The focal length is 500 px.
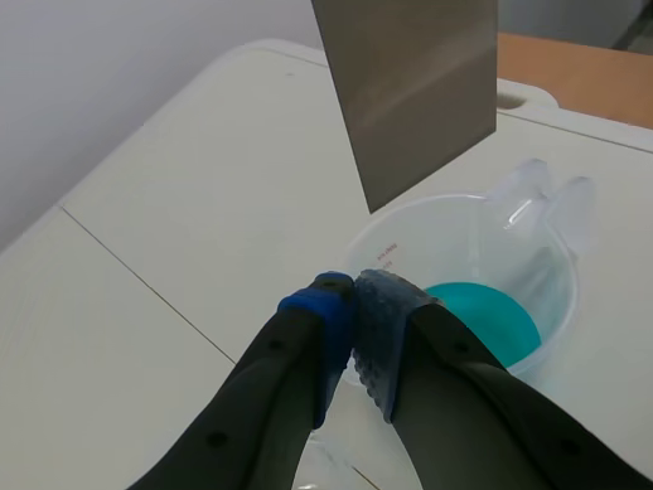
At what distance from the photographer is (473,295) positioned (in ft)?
0.866

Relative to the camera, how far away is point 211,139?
0.466 meters

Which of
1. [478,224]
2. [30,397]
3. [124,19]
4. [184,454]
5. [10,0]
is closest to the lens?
[184,454]

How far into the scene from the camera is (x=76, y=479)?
0.970ft

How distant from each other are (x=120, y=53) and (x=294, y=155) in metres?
0.285

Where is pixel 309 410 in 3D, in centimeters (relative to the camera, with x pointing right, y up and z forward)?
(-0.4, -3.5, 10.2)

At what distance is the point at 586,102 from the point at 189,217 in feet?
1.675

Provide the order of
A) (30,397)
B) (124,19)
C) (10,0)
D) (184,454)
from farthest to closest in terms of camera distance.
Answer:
(124,19)
(10,0)
(30,397)
(184,454)

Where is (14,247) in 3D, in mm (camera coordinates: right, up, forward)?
(-300, -2, 463)

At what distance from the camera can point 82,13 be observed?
0.516 m

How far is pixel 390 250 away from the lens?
0.255 meters

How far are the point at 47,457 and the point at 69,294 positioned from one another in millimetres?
137

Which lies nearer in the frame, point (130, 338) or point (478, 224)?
point (478, 224)

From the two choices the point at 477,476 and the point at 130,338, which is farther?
the point at 130,338

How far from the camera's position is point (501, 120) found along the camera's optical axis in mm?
369

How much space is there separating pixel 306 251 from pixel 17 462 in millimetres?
244

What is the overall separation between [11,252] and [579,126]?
1.618 feet

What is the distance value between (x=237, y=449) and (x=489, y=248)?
21.7 cm

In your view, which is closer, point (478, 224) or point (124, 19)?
point (478, 224)

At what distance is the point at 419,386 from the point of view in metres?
0.097

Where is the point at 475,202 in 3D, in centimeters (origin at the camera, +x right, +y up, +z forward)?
(7.1, 2.0, 23.9)

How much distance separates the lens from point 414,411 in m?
0.100

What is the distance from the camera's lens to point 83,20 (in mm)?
519
